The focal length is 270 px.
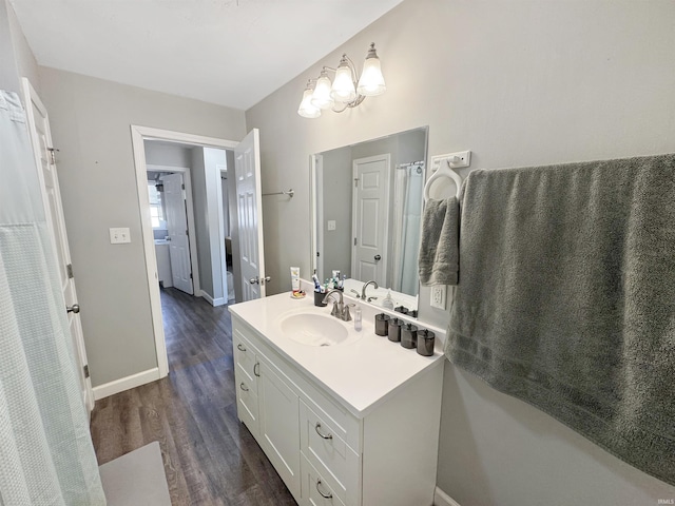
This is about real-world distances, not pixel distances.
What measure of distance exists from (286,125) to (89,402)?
2.41 metres

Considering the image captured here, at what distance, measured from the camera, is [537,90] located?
34.7 inches

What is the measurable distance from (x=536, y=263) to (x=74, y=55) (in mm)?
2591

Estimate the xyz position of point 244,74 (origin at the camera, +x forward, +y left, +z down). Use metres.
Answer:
(1.84, 0.64, -1.22)

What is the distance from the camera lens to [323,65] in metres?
1.63

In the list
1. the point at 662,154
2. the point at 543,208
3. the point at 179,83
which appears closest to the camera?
the point at 662,154

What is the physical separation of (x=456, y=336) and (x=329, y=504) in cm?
83

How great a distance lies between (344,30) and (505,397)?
72.3 inches

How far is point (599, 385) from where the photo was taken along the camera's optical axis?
29.0 inches

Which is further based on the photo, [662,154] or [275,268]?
[275,268]

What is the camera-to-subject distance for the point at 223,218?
3984 mm

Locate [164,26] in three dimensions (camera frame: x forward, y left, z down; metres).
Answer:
(1.35, 0.87, -1.13)

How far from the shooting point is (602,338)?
729mm

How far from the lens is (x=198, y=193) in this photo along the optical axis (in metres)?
3.96

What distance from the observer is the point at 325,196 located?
1.78 meters

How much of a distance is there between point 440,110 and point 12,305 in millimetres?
1535

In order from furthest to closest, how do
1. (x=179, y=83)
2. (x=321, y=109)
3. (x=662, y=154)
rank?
1. (x=179, y=83)
2. (x=321, y=109)
3. (x=662, y=154)

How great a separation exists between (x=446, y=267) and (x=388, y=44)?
3.55 ft

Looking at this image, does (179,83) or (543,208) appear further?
(179,83)

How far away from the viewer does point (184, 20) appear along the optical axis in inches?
51.4

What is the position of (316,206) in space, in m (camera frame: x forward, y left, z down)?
(1.85, 0.14, -0.32)

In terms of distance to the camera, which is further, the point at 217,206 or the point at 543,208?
the point at 217,206

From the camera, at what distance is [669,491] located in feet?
2.39
